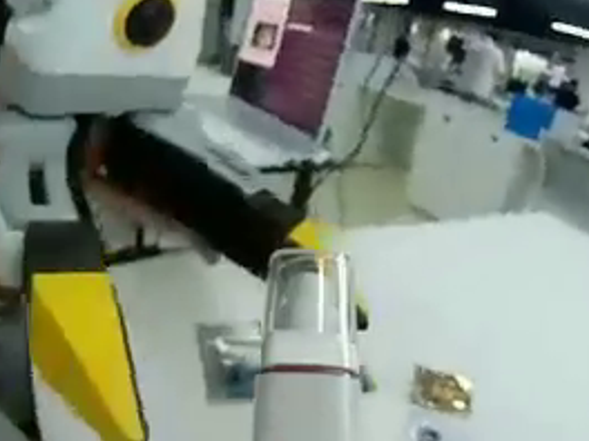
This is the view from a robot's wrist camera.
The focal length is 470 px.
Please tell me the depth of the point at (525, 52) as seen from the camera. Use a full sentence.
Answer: Judging by eye, the point at (525, 52) is 4.91 meters from the camera.
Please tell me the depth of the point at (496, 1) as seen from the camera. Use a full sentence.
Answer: Judging by eye, the point at (496, 1) is 4.88 meters from the camera.
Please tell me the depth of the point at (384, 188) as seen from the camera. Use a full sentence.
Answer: Judging by eye, the point at (384, 188) is 3.59 meters from the camera.
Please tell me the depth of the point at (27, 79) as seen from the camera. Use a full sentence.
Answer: Judging by eye, the point at (27, 79) is 0.14 meters from the camera.
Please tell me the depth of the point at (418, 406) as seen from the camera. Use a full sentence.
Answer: Judging by eye, the point at (418, 406) is 0.41 meters from the camera.
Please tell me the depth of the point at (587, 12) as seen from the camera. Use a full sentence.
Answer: Judging by eye, the point at (587, 12) is 4.36 meters from the camera.
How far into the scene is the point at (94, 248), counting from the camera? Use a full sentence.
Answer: From where the picture was taken, the point at (94, 248) is about 0.13 meters away.
